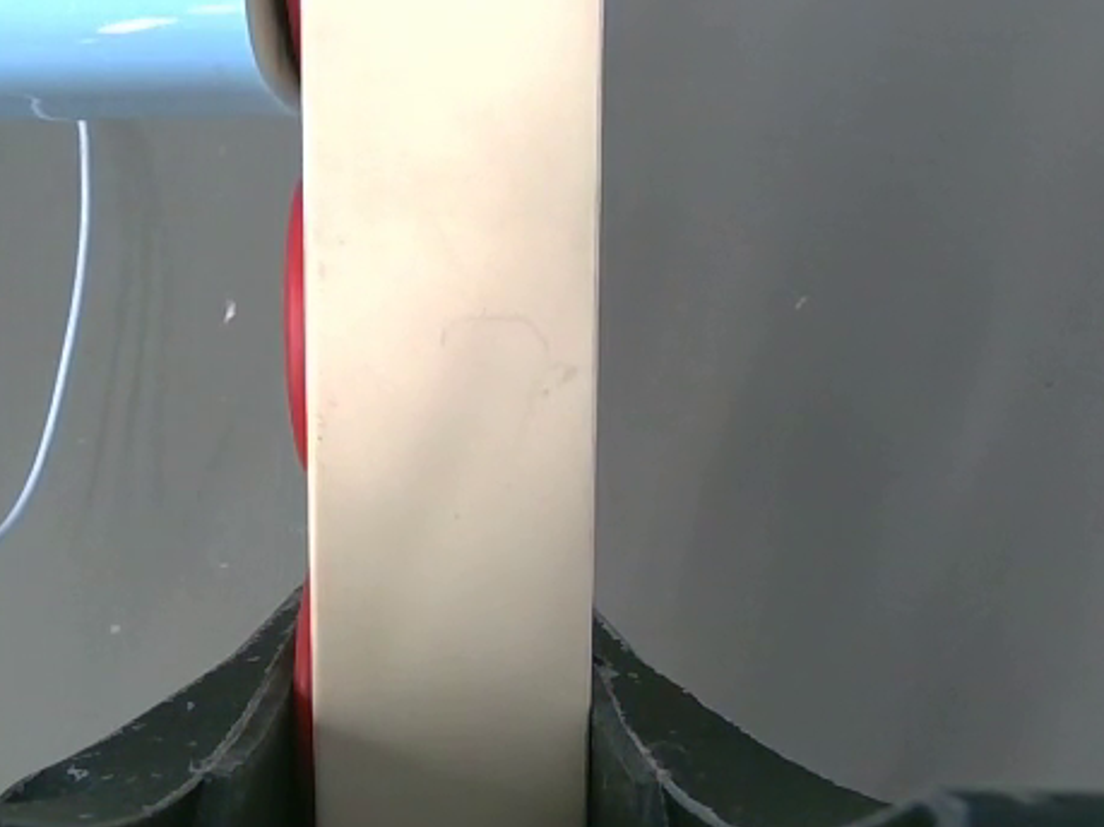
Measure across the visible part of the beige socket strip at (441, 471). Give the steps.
True size ≈ 2.8 cm
Edge pixels: (306, 471), (592, 471)
Size in pixels = 592 - 306 = 286 px
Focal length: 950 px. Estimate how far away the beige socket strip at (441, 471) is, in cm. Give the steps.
Depth = focal length × true size / size in pixels = 950 × 2.8 / 286 = 9.3 cm
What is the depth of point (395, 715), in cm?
9.5
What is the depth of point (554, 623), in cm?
9.3
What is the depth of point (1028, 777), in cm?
19.3
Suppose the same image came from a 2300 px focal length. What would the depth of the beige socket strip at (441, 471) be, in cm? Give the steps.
Depth = focal length × true size / size in pixels = 2300 × 2.8 / 286 = 22.5 cm
